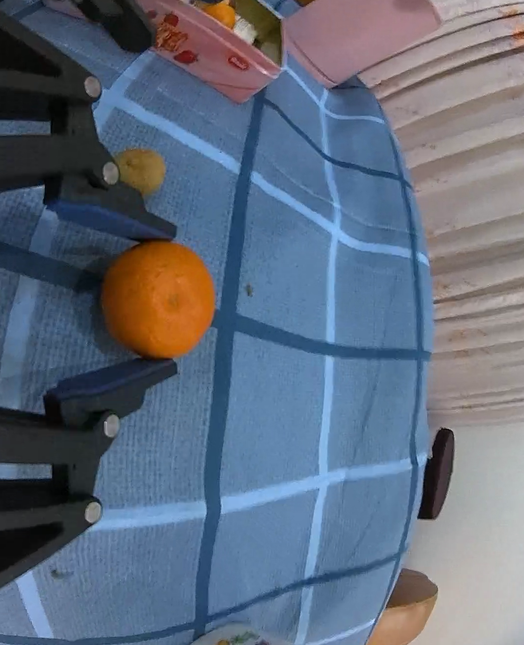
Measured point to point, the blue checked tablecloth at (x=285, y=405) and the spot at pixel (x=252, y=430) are 32 millimetres apart.
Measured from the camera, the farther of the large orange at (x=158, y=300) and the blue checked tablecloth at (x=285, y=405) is the blue checked tablecloth.
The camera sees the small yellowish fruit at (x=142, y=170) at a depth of 114 millimetres.
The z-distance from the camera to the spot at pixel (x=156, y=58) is 141 millimetres.
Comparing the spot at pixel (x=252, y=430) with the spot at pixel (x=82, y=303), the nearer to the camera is the spot at pixel (x=82, y=303).
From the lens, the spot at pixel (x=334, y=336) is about 241 millimetres away.
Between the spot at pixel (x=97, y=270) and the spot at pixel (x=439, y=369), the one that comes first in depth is the spot at pixel (x=97, y=270).
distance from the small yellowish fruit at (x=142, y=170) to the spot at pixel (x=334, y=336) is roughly 187 millimetres
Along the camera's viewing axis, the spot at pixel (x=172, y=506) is 123 millimetres out.
